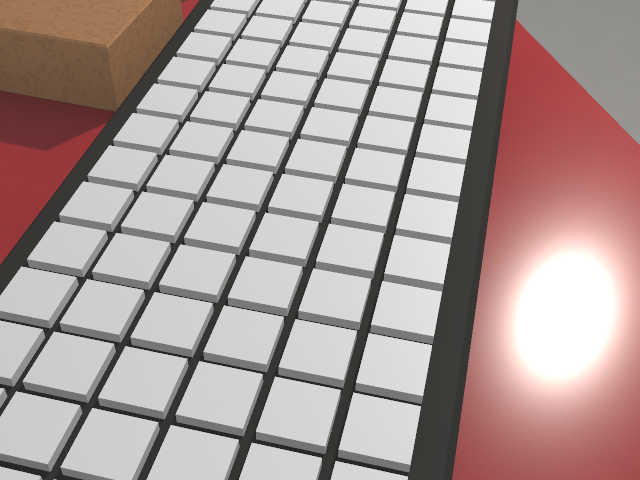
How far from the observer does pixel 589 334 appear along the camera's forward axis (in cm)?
23.6

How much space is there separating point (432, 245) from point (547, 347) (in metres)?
0.042

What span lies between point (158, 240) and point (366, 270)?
0.192ft

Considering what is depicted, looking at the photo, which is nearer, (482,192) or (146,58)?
(482,192)

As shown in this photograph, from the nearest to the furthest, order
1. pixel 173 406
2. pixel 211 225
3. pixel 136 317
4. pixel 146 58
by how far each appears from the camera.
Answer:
pixel 173 406, pixel 136 317, pixel 211 225, pixel 146 58

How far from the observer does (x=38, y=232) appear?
240 mm

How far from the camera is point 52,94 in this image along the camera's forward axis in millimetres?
312

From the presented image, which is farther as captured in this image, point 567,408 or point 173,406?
point 567,408

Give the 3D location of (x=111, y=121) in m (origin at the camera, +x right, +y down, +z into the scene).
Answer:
(-0.070, -0.040, 0.281)

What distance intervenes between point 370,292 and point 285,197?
4.3 cm

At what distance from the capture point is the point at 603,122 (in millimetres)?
314

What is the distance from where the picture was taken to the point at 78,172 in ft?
0.855

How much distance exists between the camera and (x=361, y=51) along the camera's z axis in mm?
313

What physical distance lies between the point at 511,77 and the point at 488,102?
49mm

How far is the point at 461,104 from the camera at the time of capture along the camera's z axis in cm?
28.8

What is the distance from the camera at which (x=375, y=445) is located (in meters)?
0.186

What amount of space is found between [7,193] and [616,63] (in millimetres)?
1904

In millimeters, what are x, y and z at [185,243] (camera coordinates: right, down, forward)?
(-38, 1, 237)

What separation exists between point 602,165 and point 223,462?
180 millimetres

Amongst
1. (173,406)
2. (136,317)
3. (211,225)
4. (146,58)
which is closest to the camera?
(173,406)

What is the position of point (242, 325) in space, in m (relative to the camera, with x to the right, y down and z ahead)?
(-0.020, 0.022, 0.211)

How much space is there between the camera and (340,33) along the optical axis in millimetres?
329
